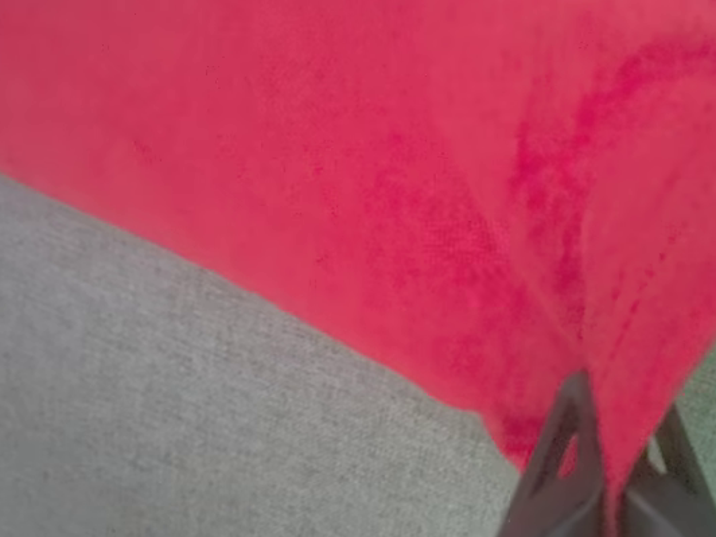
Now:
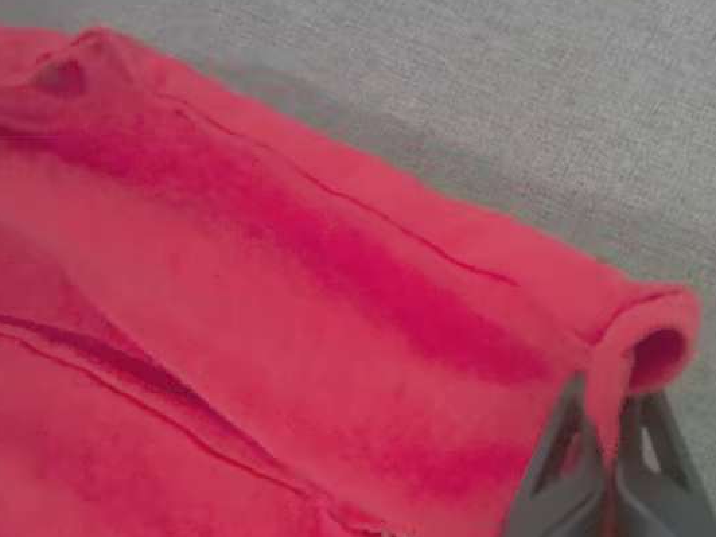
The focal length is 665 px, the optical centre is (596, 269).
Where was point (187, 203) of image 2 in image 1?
out of view
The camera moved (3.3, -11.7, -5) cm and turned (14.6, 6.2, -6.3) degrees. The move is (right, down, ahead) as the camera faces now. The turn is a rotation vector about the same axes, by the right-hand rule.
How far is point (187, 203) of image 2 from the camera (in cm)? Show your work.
Match in image 1: out of view, so can't triangulate
Depth ~ 19.5 cm
